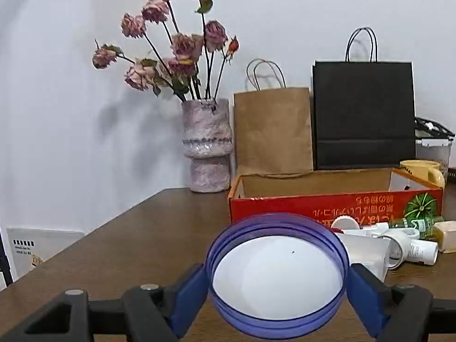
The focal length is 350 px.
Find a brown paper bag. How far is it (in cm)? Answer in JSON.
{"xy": [274, 118], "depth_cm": 89.9}
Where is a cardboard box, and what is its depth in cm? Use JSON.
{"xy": [369, 195], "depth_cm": 50.0}
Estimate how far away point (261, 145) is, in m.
0.910
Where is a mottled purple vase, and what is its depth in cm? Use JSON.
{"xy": [206, 143], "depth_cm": 85.8}
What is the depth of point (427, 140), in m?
0.836
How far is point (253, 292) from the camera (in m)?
0.153
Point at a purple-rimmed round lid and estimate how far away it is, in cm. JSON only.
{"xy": [274, 268], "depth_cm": 16.2}
